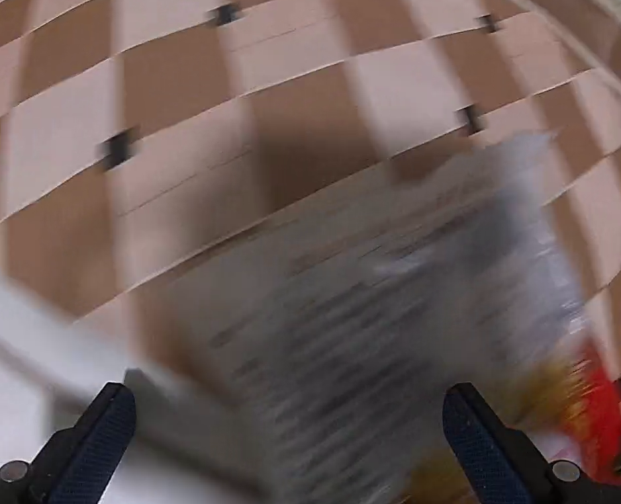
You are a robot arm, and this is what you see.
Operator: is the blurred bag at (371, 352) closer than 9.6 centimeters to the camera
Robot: No
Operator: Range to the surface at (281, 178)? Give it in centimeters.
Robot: It's 14.1 centimeters away.
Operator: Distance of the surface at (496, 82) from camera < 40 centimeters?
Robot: Yes
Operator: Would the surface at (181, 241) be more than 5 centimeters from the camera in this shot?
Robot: Yes
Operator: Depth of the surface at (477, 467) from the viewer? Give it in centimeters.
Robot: 8.4 centimeters from the camera.
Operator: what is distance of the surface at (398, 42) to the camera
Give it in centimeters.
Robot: Roughly 17.3 centimeters.
